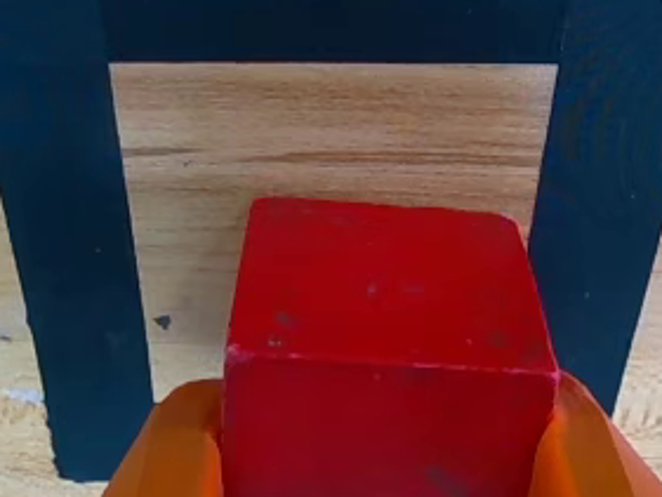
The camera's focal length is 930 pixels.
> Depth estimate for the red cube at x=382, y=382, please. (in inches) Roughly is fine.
4 in
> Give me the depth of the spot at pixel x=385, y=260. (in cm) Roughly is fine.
13 cm
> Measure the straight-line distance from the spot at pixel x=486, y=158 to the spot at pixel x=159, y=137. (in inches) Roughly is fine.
2 in
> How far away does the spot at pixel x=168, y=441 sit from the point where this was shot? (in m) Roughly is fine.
0.12 m
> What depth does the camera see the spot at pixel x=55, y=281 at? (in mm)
152 mm
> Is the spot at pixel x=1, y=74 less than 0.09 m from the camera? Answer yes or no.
no
